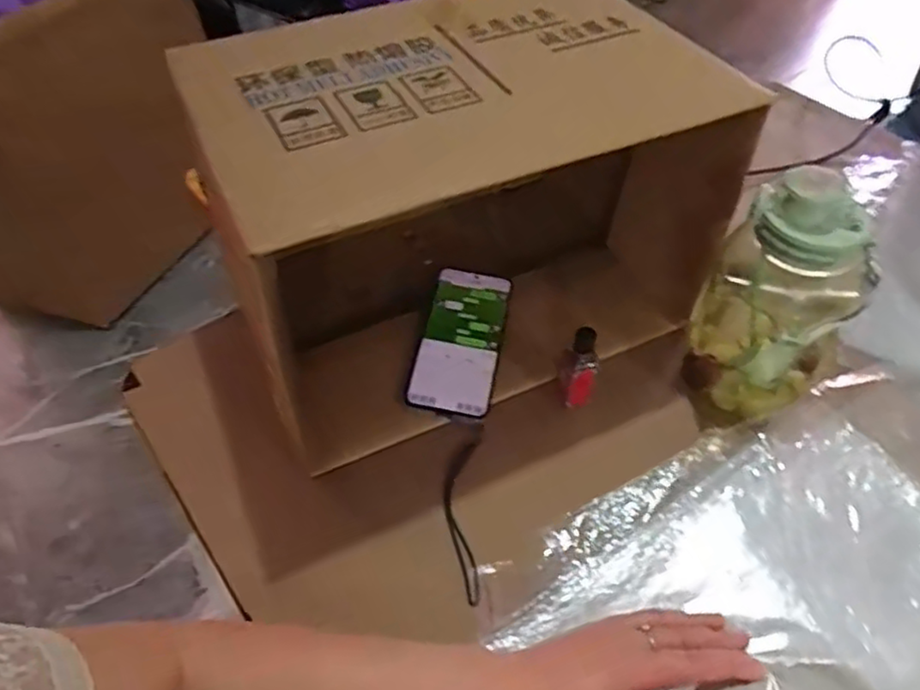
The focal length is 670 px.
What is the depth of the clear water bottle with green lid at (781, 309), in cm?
54.1
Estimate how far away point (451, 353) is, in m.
0.622
